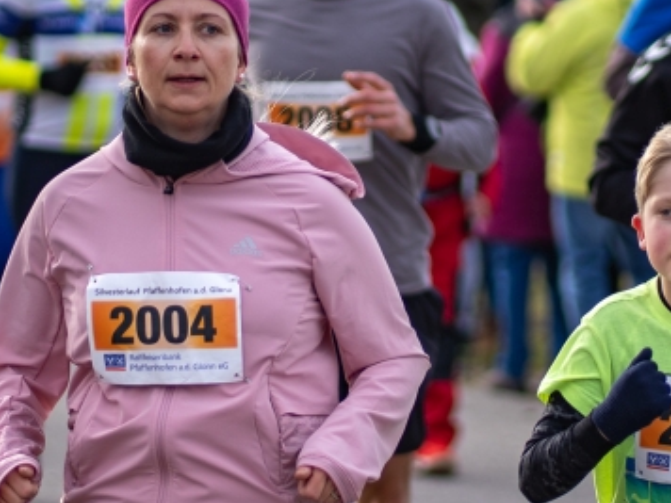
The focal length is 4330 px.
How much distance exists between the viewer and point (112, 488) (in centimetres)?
759

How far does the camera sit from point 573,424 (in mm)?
8352

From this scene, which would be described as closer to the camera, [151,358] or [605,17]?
[151,358]

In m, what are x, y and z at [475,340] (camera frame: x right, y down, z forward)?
(0.86, 0.54, 26.47)

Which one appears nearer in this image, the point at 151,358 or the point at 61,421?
the point at 151,358

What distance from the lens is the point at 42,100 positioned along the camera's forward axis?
17.5 metres

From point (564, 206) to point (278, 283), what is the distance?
1423 centimetres

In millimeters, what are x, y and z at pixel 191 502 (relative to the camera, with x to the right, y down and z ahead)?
(-249, 433, 7494)

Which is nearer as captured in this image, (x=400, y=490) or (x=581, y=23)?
(x=400, y=490)

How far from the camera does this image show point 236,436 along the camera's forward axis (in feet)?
24.7

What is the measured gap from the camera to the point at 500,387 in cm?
2344

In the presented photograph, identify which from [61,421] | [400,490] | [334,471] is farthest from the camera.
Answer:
[61,421]

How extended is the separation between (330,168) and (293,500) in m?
0.96

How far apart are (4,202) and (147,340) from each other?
13.1m

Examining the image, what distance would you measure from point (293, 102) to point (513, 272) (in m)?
12.8

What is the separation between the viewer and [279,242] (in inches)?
306

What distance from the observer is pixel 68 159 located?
17555 millimetres

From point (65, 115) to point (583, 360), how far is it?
9131 millimetres

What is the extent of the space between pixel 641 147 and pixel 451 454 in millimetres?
8332

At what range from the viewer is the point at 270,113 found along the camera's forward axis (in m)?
10.2

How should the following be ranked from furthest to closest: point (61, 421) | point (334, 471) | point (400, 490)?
point (61, 421)
point (400, 490)
point (334, 471)

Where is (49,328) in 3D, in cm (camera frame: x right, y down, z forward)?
(-53, 14, 801)

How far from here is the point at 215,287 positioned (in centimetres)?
760
